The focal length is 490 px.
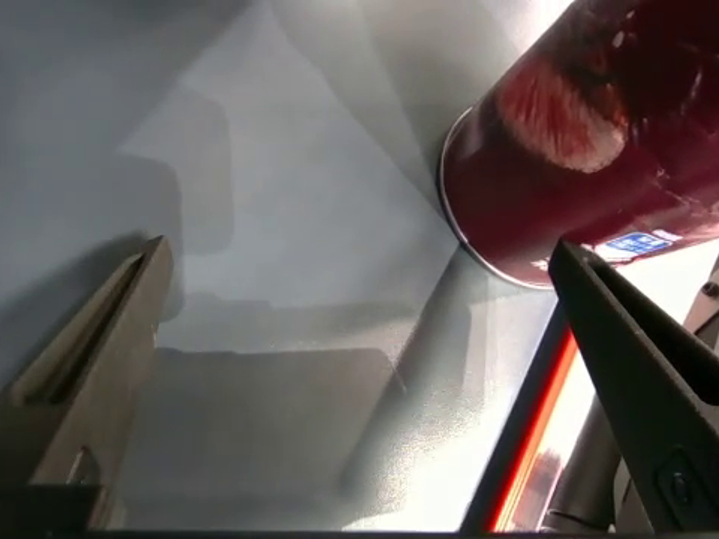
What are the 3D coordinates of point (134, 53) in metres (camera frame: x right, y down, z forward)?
(-0.064, -0.061, 0.135)

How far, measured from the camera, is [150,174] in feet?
0.424

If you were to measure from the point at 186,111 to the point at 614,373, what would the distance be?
0.412 ft

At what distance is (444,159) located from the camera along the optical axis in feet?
0.540

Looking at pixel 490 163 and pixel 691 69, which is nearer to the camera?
pixel 691 69

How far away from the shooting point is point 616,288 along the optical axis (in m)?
0.113

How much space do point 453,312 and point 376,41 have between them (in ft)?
0.309

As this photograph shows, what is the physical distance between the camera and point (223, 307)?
0.426 ft

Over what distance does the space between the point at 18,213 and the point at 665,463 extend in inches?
5.83

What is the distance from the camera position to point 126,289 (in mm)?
104

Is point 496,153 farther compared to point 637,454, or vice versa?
point 496,153

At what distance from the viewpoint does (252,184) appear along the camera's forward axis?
0.140m

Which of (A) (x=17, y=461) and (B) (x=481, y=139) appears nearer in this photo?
(A) (x=17, y=461)

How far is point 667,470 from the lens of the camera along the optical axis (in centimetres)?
8.8

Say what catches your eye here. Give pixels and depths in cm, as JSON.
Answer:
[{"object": "shelf", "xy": [74, 150], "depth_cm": 12.3}]

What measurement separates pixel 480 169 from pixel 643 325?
0.063 metres

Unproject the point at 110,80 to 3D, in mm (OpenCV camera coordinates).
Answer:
(-68, -52, 130)

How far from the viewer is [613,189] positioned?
115 millimetres
